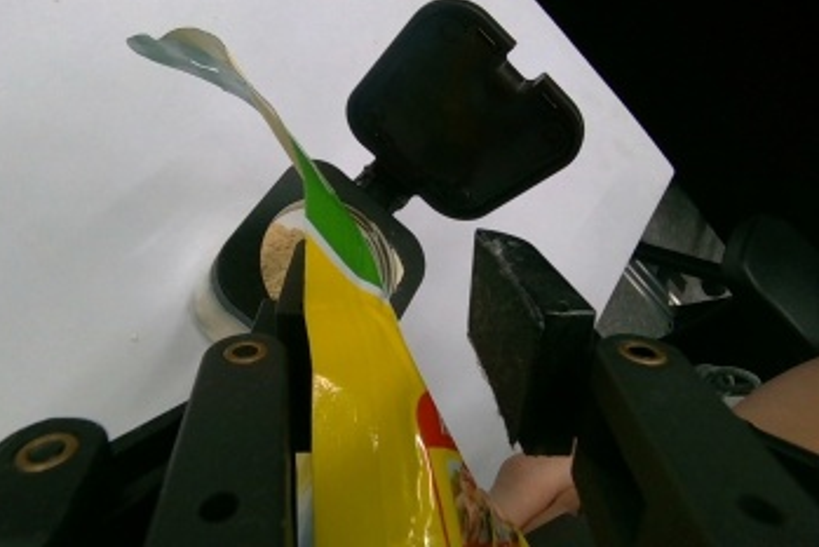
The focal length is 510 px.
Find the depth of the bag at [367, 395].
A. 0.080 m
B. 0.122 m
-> A
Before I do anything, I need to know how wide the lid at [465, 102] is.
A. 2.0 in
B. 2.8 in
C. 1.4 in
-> B
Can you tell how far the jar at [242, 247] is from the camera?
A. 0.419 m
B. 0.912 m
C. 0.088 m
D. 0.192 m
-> D
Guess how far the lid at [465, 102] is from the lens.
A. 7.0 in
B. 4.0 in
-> A
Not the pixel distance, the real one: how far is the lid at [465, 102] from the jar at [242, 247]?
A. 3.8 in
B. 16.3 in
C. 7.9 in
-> A
